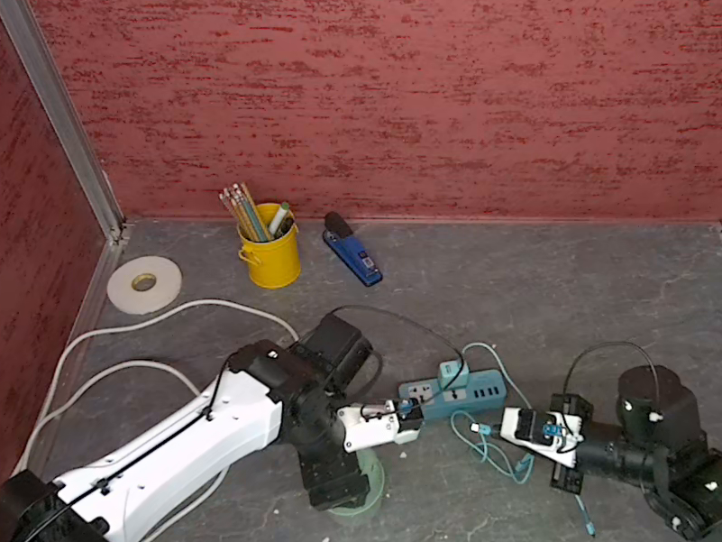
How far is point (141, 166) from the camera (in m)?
1.172
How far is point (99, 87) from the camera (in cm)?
104.4
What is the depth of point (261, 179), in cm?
118.5
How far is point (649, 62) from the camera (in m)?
1.002
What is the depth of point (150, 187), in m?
1.202
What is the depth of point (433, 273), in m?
1.159
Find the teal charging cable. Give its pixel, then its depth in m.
(517, 469), 0.877 m
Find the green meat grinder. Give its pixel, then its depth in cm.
(371, 466), 79.3 cm
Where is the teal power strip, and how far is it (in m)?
(480, 390), 0.971 m
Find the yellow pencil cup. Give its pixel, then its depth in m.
(273, 261), 1.077 m
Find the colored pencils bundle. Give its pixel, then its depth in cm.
(236, 197), 102.3 cm
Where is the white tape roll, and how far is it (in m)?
(138, 284), 1.132 m
